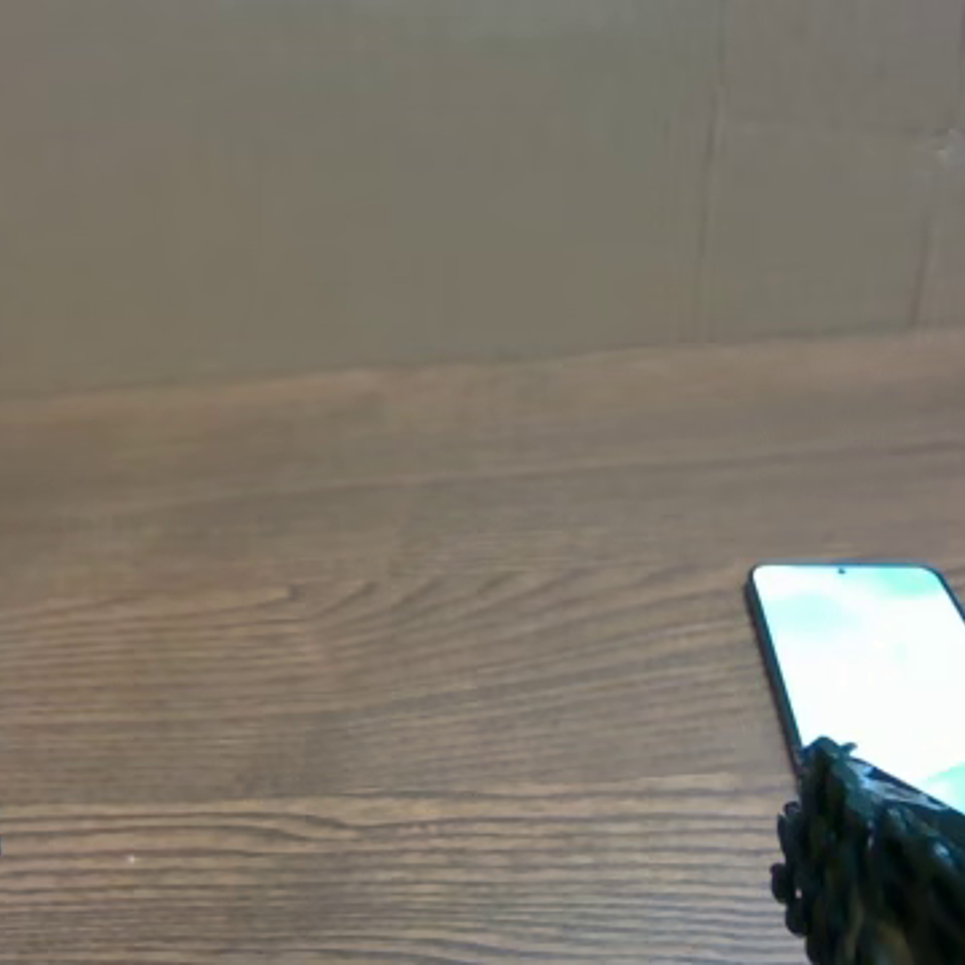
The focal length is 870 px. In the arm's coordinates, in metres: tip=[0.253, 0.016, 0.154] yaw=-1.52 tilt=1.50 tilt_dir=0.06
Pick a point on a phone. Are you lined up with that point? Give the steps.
Phone: pixel (888, 684)
Going straight down, the gripper lands: below the picture
Offset right in the picture ~ 0.160 m
Offset up in the picture ~ 0.162 m
Picture right, in the arm's axes = (cos(yaw), sin(yaw)) = (cos(-1.52), sin(-1.52)) = (0.051, -0.999)
Picture up, in the arm's axes = (-sin(yaw), cos(yaw)) = (0.999, 0.051)
Move = offset right * picture right + offset up * picture up = 0.160 * (0.051, -0.999) + 0.162 * (0.999, 0.051) = (0.170, -0.152) m
Target = tip + move = (0.253, 0.016) + (0.170, -0.152) = (0.423, -0.136) m
Distance to move = sqrt(0.170**2 + (-0.152)**2) = 0.228 m
Lined up (within 0.02 m)? 0.228 >= 0.02, so no
